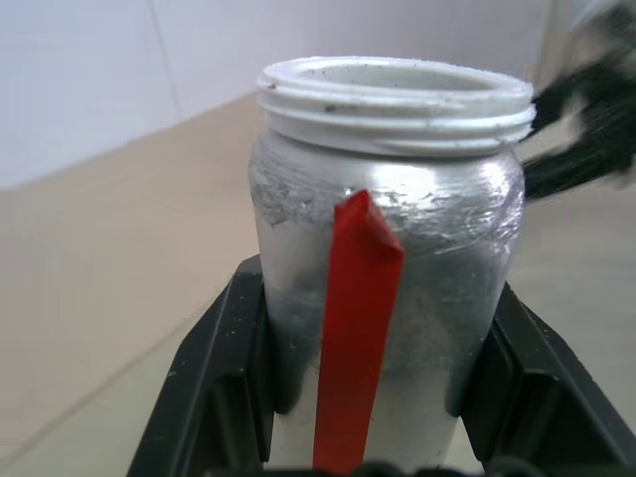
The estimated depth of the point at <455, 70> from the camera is 72 mm.
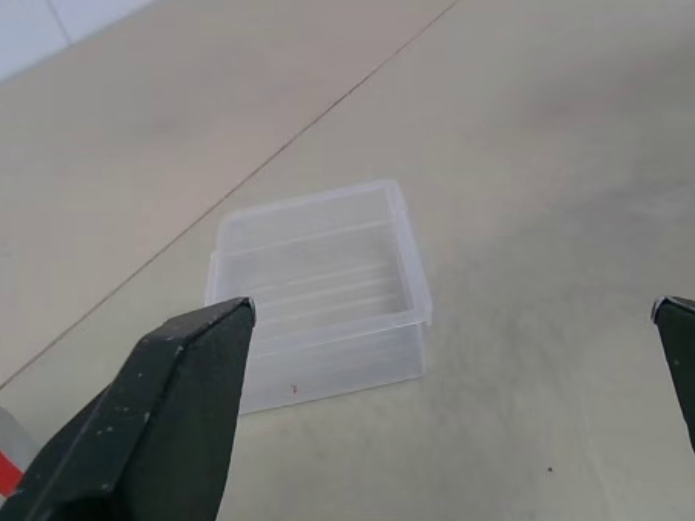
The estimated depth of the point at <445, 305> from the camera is 280 mm.
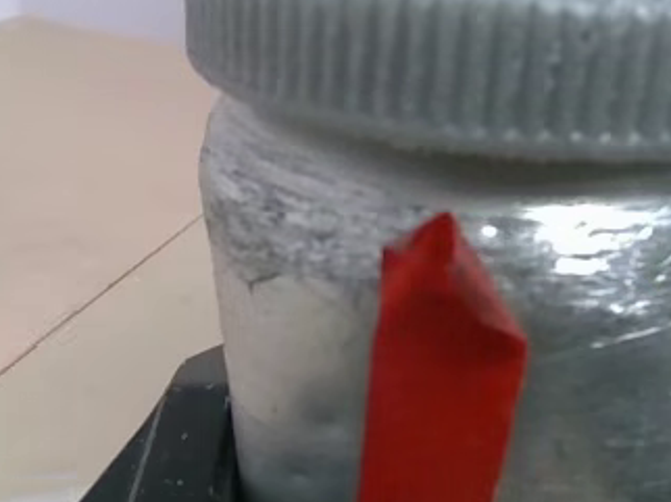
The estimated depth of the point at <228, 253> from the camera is 63 mm.
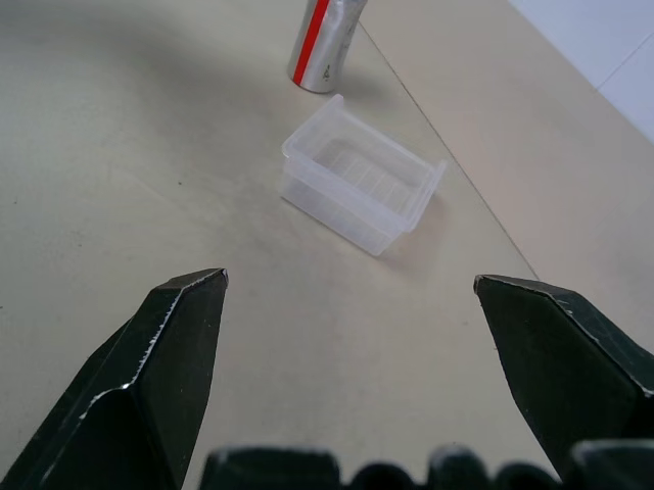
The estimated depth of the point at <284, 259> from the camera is 262 mm.
